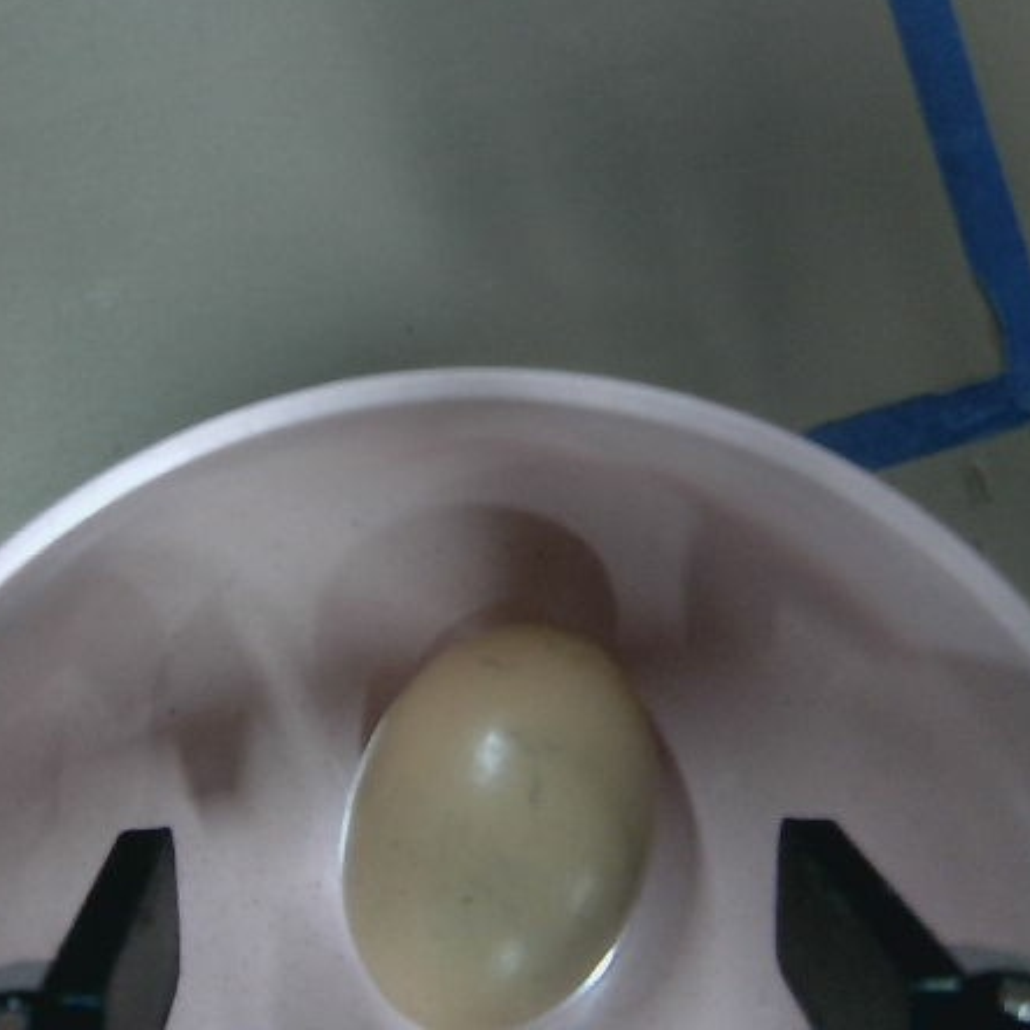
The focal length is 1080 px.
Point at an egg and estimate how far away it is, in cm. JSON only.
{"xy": [502, 807], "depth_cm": 14.3}
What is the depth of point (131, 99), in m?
0.179
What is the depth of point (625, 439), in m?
0.125
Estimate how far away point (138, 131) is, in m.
0.179
